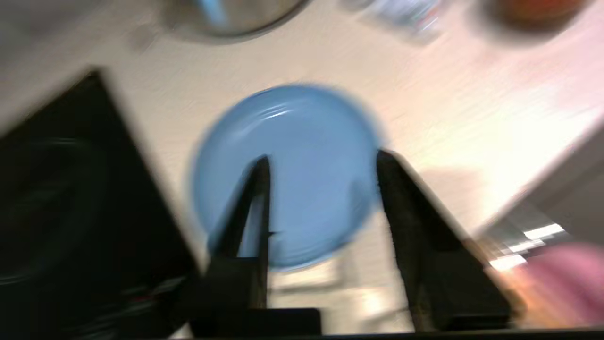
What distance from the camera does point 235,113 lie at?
14.70 inches

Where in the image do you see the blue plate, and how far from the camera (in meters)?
(288, 174), 0.339 meters

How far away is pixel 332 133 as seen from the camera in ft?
1.149

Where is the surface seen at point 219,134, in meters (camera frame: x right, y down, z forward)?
(-0.099, -0.046, 0.367)

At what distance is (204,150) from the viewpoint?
356 millimetres

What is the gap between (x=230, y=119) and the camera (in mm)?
372

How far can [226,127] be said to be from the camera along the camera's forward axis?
371 millimetres

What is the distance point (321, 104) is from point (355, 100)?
0.042 metres

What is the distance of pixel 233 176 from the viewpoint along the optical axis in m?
0.350

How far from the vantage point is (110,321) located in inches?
12.24

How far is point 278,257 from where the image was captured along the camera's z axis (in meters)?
0.301

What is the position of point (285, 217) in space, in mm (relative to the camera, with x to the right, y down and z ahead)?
(-16, 46, 318)

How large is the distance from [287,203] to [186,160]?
159 millimetres
